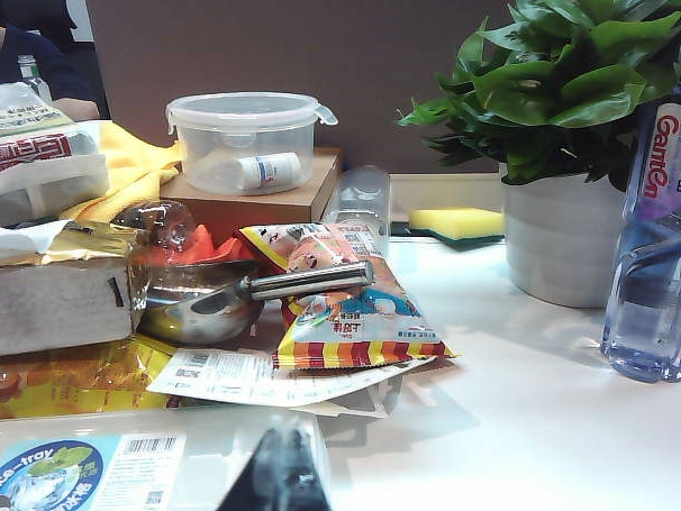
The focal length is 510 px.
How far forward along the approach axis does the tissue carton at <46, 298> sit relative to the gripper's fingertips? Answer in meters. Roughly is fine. ~0.18 m
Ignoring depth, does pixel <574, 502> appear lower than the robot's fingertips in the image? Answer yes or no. Yes
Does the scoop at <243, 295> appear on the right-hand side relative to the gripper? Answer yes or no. No
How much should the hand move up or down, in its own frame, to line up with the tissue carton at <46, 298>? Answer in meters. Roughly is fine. 0.11 m down
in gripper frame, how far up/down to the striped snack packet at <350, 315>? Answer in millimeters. 160 mm down
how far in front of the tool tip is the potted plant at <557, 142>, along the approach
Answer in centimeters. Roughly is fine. ~29 cm
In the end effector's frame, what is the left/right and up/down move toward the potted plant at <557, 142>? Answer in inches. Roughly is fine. 6 in to the right and 2 in down
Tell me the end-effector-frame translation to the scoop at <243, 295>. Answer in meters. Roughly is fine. 0.06 m to the left, 0.16 m down and 0.25 m forward
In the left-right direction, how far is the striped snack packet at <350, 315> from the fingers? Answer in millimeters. 20 mm to the right
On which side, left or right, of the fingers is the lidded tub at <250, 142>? Left
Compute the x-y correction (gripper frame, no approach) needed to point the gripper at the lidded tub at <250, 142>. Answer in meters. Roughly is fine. 0.08 m to the left and 0.10 m down
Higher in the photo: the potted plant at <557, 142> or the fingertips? The potted plant at <557, 142>
